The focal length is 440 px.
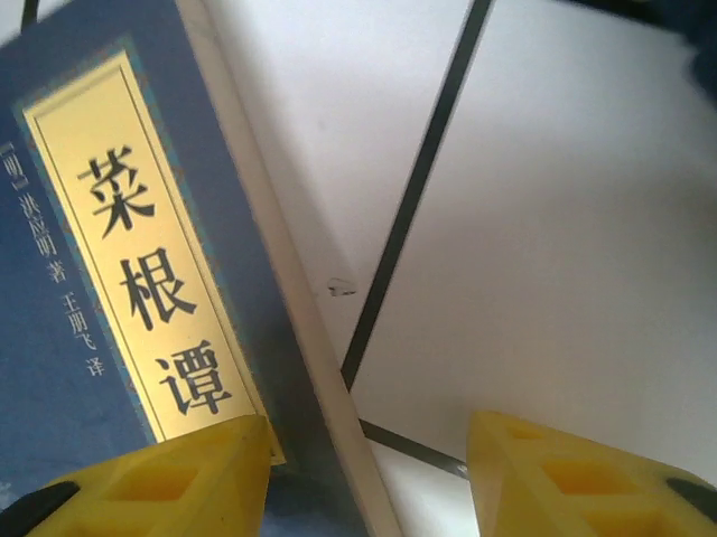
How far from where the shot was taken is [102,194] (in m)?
0.094

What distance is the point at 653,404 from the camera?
8.9cm

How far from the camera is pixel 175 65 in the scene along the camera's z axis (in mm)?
86

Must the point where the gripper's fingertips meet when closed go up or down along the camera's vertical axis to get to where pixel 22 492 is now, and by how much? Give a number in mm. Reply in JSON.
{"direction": "down", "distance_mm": 22}

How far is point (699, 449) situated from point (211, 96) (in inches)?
4.72

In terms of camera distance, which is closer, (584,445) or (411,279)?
(584,445)

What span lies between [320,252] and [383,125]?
0.030 meters

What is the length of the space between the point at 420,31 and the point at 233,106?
0.041 m

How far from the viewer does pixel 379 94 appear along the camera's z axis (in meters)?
0.090

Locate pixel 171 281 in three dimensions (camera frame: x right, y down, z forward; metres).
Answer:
(-0.040, 0.002, 0.094)

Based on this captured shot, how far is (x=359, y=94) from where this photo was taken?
0.091 meters

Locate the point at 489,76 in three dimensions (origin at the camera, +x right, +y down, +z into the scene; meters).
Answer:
(0.025, -0.038, 0.085)

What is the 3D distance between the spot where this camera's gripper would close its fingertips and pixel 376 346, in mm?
19

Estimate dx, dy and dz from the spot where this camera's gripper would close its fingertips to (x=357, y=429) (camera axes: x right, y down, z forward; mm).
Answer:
(-2, 1, 7)

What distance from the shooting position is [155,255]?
0.306ft

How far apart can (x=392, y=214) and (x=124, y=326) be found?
0.064 meters

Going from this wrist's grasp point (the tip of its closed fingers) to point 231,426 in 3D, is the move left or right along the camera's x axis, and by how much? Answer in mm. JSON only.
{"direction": "left", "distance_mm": 26}

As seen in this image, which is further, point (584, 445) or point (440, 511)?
point (440, 511)

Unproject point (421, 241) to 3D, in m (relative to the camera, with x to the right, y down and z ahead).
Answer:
(0.013, -0.007, 0.093)

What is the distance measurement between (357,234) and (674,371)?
6.9 cm

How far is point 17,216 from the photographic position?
0.326ft

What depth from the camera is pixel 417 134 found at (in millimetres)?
90

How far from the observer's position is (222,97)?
89 millimetres

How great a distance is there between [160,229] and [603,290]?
3.58 inches

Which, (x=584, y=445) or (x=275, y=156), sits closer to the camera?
(x=584, y=445)
